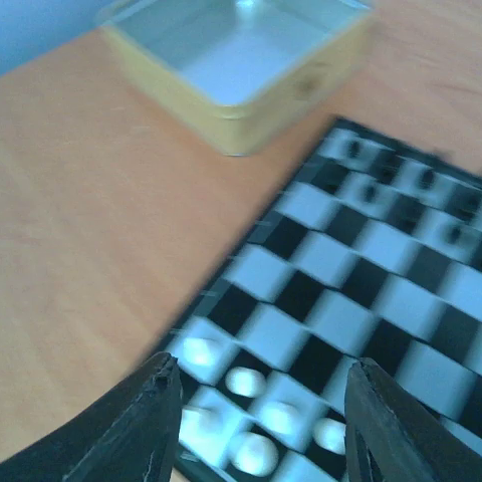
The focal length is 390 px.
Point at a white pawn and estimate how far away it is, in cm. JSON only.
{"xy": [328, 431], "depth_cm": 22.2}
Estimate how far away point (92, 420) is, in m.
0.06
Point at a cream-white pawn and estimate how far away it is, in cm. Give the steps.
Location: (246, 382)
Endpoints: (226, 377), (264, 386)
Span in pixels = √((264 − 226)² + (386 − 377)²) = 39 px
True span ≈ 2.4 cm
Distance from the camera = focal length × true span ÷ span in pixels = 390 × 2.4 ÷ 39 = 24.0 cm
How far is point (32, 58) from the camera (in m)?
0.46
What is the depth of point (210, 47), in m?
0.42
